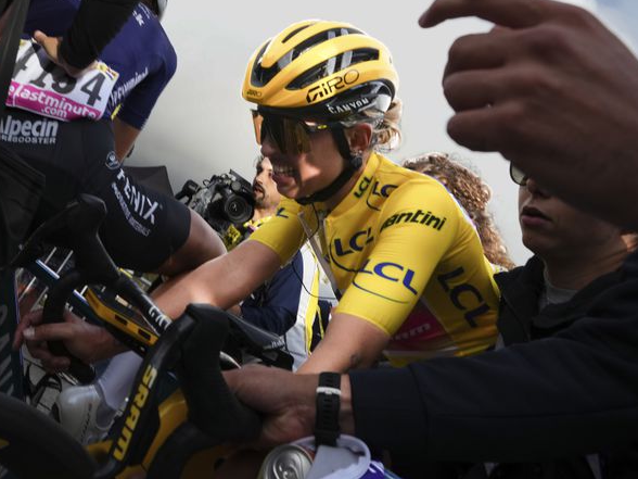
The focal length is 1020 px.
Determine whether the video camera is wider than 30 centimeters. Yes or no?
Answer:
No
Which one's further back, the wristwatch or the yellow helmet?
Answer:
yellow helmet
